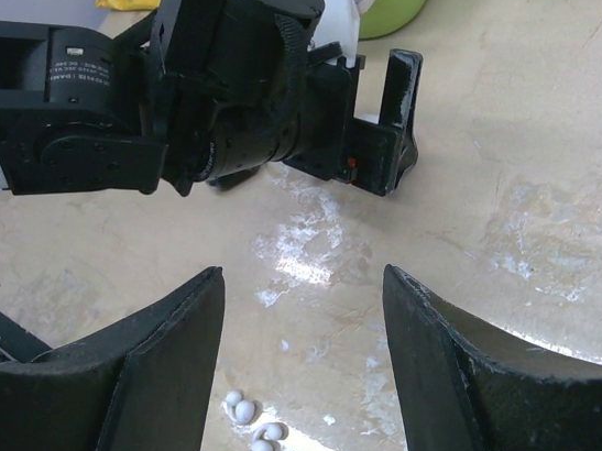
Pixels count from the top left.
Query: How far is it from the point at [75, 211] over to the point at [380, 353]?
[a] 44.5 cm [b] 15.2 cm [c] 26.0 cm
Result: a
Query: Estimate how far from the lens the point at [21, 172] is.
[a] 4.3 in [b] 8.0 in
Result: b
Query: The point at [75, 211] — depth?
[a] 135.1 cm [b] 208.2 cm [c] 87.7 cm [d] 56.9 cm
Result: d
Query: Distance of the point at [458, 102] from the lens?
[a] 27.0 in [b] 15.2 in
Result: b
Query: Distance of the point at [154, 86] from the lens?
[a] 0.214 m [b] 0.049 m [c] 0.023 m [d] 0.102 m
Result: a
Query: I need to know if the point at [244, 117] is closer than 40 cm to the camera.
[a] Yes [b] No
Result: a
